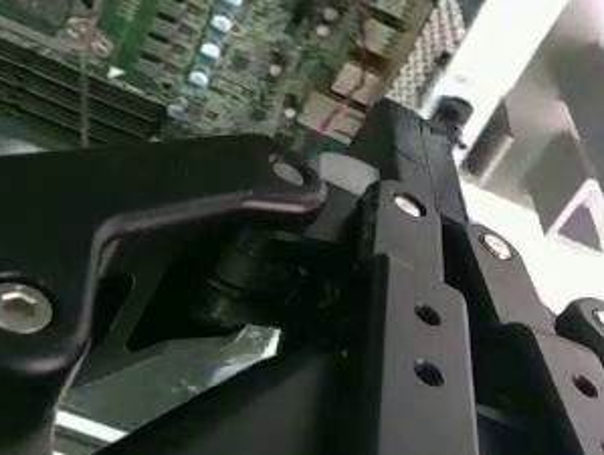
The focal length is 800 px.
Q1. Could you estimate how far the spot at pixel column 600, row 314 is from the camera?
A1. Roughly 0.119m.

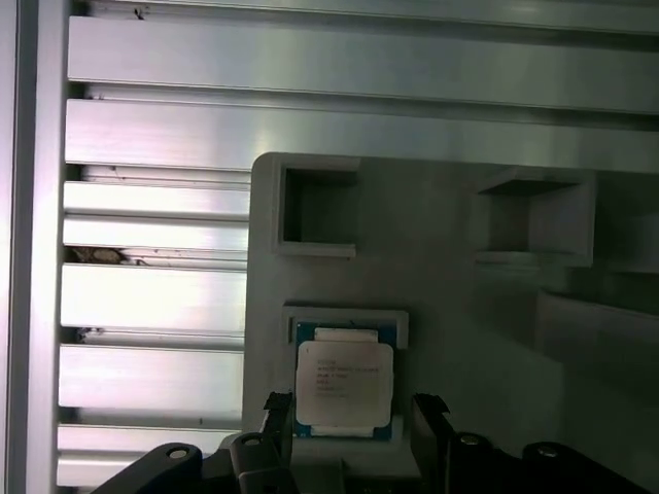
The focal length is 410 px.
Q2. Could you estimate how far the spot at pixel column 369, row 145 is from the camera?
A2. Roughly 0.199m.

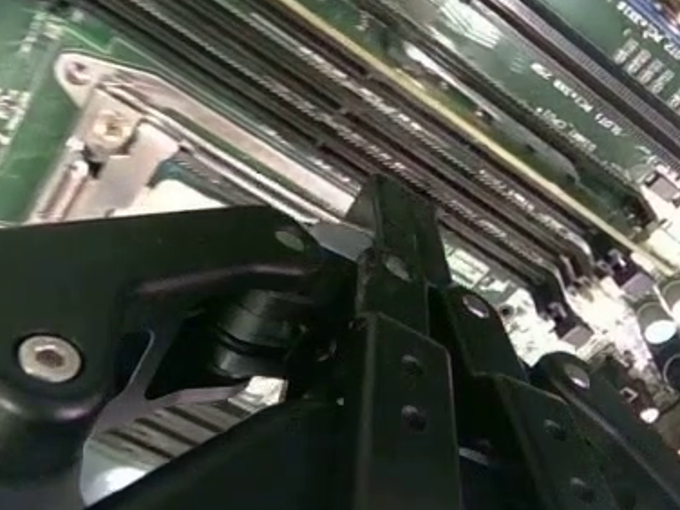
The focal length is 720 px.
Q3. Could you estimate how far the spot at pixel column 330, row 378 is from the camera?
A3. Roughly 0.098m.

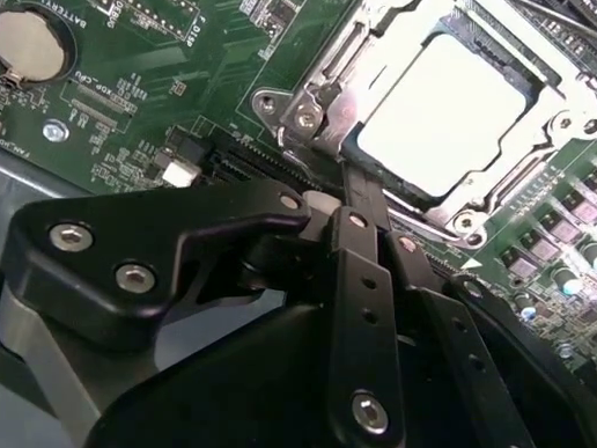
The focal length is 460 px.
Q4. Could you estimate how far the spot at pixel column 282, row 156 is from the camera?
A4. Roughly 0.157m.

